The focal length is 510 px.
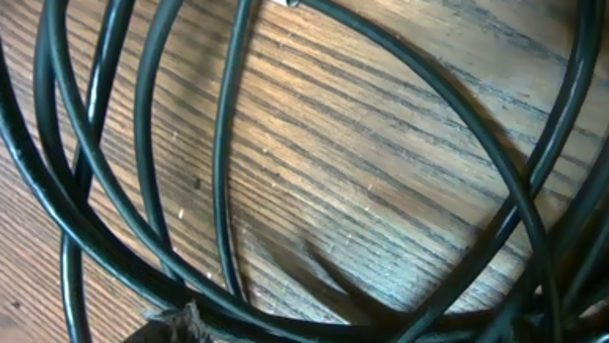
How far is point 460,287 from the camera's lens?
0.367 ft

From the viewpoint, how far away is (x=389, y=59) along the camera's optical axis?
4.56 inches

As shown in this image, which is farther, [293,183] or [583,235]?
[293,183]

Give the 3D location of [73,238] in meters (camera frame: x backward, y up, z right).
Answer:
(-0.118, -0.015, -0.050)

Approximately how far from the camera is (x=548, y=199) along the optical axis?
0.343ft

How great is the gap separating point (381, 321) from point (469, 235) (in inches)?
1.31

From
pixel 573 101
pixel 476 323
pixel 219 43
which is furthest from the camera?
pixel 219 43

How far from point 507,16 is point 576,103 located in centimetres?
2.3

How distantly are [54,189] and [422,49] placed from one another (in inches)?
3.39

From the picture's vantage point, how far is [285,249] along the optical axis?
139mm

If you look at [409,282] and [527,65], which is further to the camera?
[409,282]

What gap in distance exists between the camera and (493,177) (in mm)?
109

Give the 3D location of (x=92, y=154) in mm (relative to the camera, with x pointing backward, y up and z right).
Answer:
(-116, 4, -46)

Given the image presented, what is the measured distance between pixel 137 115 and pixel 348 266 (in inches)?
2.53

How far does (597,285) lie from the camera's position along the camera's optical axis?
0.099 m

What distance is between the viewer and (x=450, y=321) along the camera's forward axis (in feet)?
0.394

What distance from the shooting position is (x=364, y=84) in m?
0.120

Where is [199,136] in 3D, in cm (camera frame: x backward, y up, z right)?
(-14.6, 1.0, -2.9)

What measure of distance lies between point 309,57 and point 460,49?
3.7 cm

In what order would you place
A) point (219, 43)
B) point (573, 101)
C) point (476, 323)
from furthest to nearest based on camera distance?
point (219, 43), point (476, 323), point (573, 101)

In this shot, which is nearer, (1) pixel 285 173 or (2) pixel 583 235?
(2) pixel 583 235

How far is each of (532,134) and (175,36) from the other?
0.320ft

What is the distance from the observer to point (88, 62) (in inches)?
6.39
